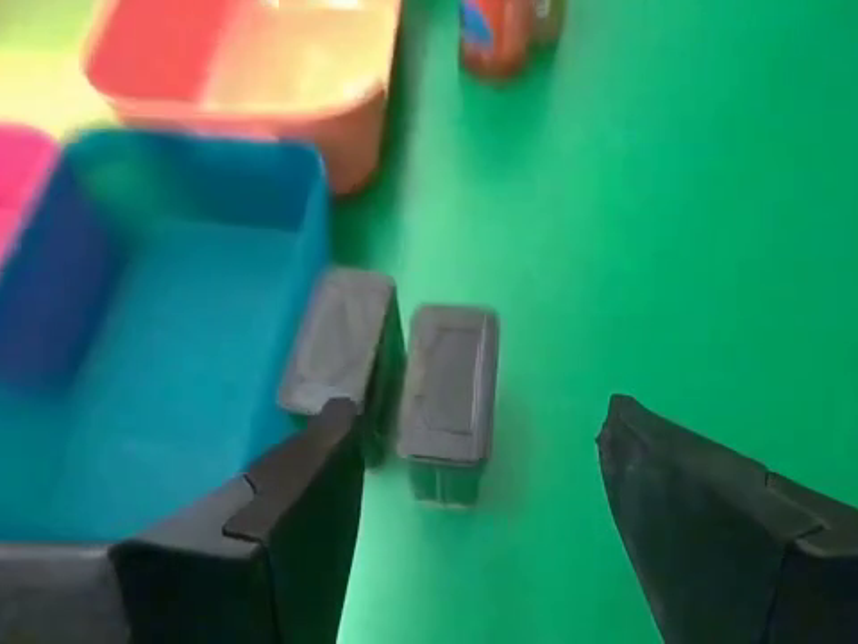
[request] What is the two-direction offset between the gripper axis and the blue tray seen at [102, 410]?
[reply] It's 0.173 meters to the left and 0.082 meters down in the gripper's frame.
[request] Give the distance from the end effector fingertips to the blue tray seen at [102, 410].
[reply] The gap is 0.249 meters.
